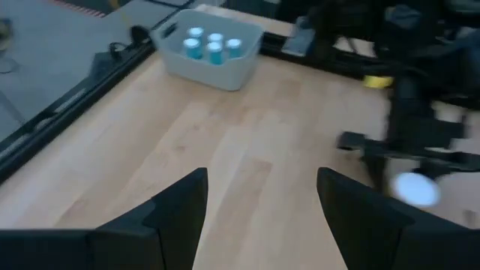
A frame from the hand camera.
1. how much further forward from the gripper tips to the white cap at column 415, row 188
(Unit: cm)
15.7 cm
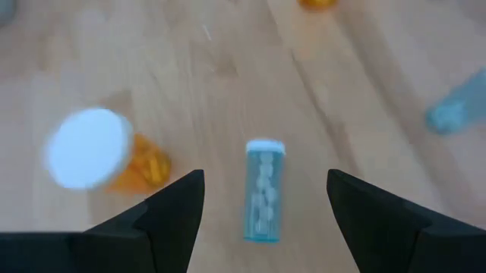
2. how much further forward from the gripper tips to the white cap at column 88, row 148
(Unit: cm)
2.1 cm
